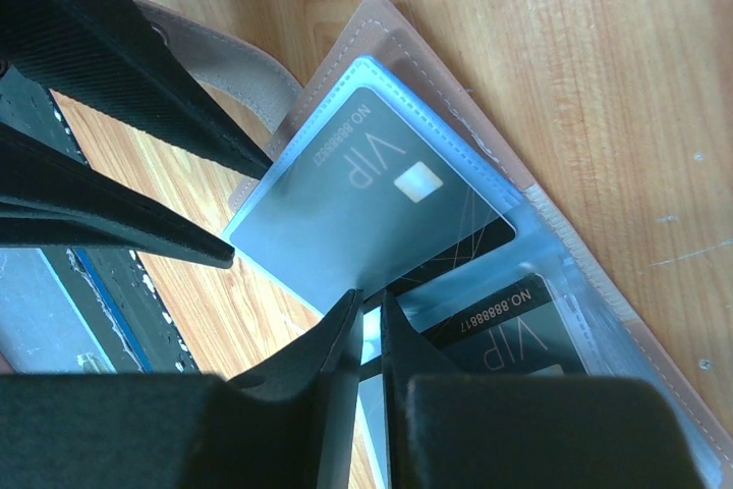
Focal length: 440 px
[request] how much left or right till im lined up with the dark VIP credit card
[reply] Something like 0.003 m to the right.
[request] Moving forward 0.02 m along where it's aimed, does the hand stay short of the dark VIP credit card? True or false?
[reply] false
